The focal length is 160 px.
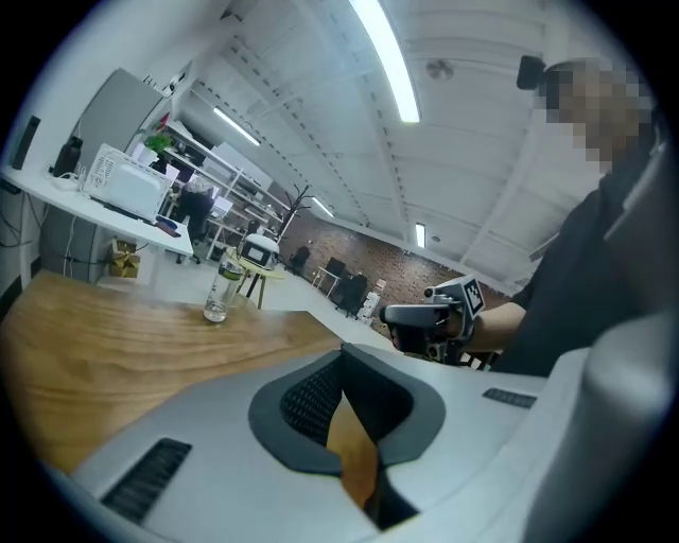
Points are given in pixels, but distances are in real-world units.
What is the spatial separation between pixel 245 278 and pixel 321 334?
1233 mm

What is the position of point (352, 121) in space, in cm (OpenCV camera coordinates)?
(17.1, -213.9, 180.3)

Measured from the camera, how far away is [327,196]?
486.6 centimetres

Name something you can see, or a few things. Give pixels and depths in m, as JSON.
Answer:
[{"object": "bottle", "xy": [220, 290], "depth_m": 0.368}]

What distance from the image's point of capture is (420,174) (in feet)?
7.189

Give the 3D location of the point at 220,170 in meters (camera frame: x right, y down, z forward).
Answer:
(-3.408, -2.837, 3.457)

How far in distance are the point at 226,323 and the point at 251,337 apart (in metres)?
0.085

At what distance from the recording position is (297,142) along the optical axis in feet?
9.166

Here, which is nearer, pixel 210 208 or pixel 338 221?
pixel 210 208

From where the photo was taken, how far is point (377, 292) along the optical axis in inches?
183.83

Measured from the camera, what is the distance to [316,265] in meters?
5.594

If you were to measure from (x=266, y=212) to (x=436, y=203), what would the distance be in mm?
4133

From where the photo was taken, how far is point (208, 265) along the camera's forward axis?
7.425ft

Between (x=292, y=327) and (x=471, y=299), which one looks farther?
(x=292, y=327)

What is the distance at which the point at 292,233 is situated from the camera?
20.615 ft

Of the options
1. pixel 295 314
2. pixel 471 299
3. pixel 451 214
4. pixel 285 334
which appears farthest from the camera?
pixel 451 214

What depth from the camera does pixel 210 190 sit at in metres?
1.691

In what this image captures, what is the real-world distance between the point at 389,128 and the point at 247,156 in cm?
403.1
